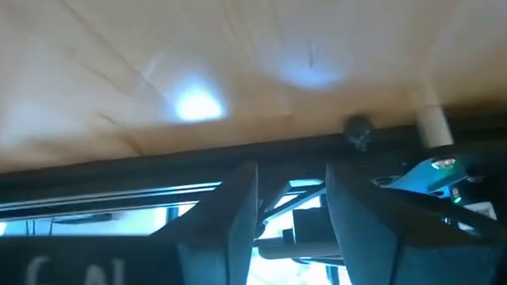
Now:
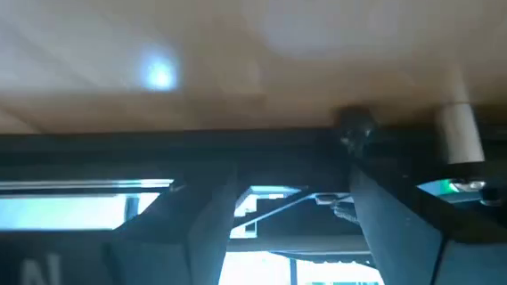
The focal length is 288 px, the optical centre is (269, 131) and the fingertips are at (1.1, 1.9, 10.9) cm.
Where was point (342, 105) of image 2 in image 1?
[347, 116]
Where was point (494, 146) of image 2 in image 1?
[469, 133]
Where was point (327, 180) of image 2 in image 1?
[343, 171]
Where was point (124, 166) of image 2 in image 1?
[193, 174]
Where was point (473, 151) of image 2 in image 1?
[444, 138]
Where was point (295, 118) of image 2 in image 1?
[314, 129]
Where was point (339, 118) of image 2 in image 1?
[346, 126]
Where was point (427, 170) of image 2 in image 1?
[419, 157]
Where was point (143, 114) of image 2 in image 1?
[206, 136]
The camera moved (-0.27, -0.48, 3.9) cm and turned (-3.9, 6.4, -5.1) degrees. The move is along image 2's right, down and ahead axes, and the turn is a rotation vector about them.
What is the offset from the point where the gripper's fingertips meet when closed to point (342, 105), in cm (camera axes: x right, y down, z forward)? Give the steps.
Same point in image 1: (347, 116)
Lens distortion: small
Without the rotation = (347, 116) rotated by (3.9, -6.4, 5.1) degrees = (316, 102)
Disparity in x = 316 - 342 = -26 px
Pixels from centre = 316 - 269 = 47 px
Depth = (focal length * move right - pixels from centre * move ahead) / disparity = (288 * (-0.27) - 47 * 3.9) / (-26) = (-77.76 - 183.3) / (-26) = -261.06 / (-26) = 10.0 cm
Right of the camera = (x - centre x) * depth / focal length = (342 - 269) * 10.0 / 288 = 2.5 cm
Down from the camera = (y - centre y) * depth / focal length = (105 - 131) * 10.0 / 288 = -0.9 cm
From the fingertips = (right, down, depth) - fingertips = (2.5, -0.9, 10.0) - (1.1, 1.9, 10.9) = (1.4, -2.8, -0.9) cm
Would the fingertips close on that exact spot? no
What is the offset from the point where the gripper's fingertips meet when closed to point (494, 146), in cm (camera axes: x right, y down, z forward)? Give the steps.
Same point in image 1: (469, 133)
Lens distortion: small
Without the rotation = (469, 133) rotated by (3.9, -6.4, 5.1) degrees = (425, 129)
Disparity in x = 425 - 494 = -69 px
Pixels from centre = 425 - 269 = 156 px
Depth = (focal length * move right - pixels from centre * move ahead) / disparity = (288 * (-0.27) - 156 * 3.9) / (-69) = (-77.76 - 608.4) / (-69) = -686.16 / (-69) = 9.9 cm
Right of the camera = (x - centre x) * depth / focal length = (494 - 269) * 9.9 / 288 = 7.7 cm
Down from the camera = (y - centre y) * depth / focal length = (146 - 131) * 9.9 / 288 = 0.5 cm
From the fingertips = (right, down, depth) - fingertips = (7.7, 0.5, 9.9) - (1.1, 1.9, 10.9) = (6.6, -1.4, -1.0) cm
Would the fingertips close on that exact spot? no
